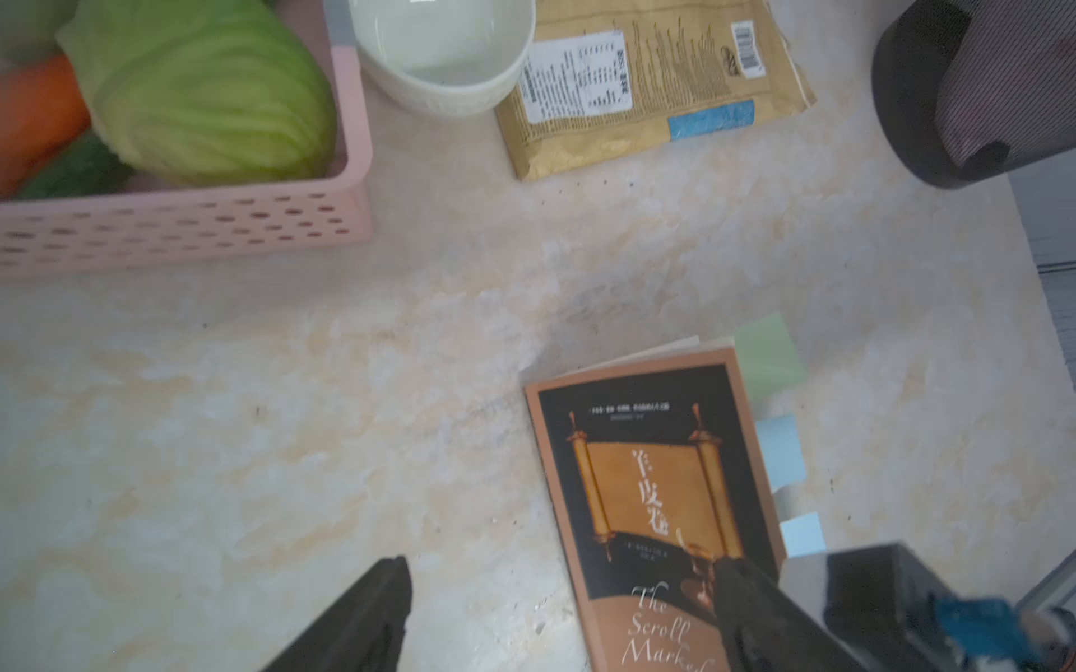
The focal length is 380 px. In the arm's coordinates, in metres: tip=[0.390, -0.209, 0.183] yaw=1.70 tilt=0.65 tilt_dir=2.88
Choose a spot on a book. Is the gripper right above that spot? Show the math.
Book: at (644, 428)
Going straight down, the gripper lands at: (474, 453)
Gap right in the picture ≈ 0.081 m
Gap up in the picture ≈ 0.021 m
Picture right, in the arm's axes = (cos(yaw), sin(yaw)) = (cos(1.70), sin(1.70)) = (-0.129, 0.992)
Picture up, in the arm's axes = (-sin(yaw), cos(yaw)) = (-0.992, -0.129)
Move = gap right · picture right + gap up · picture up = 0.081 · (-0.129, 0.992) + 0.021 · (-0.992, -0.129) = (-0.031, 0.078) m
Target = tip + move = (0.390, -0.209) + (-0.031, 0.078) = (0.359, -0.131) m
Distance to move = √((-0.031)² + 0.078²) = 0.084 m
Lined up (within 0.02 m)? 0.084 ≥ 0.02, so no
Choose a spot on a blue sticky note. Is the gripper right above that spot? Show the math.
Blue sticky note: at (779, 437)
Going straight down, the gripper lands at: (474, 453)
Gap right in the picture ≈ 0.248 m
Gap up in the picture ≈ 0.003 m
Picture right, in the arm's axes = (cos(yaw), sin(yaw)) = (cos(1.70), sin(1.70)) = (-0.129, 0.992)
Picture up, in the arm's axes = (-sin(yaw), cos(yaw)) = (-0.992, -0.129)
Move = gap right · picture right + gap up · picture up = 0.248 · (-0.129, 0.992) + 0.003 · (-0.992, -0.129) = (-0.035, 0.246) m
Target = tip + move = (0.390, -0.209) + (-0.035, 0.246) = (0.355, 0.037) m
Distance to move = √((-0.035)² + 0.246²) = 0.248 m
Lined up (within 0.02 m)? 0.248 ≥ 0.02, so no
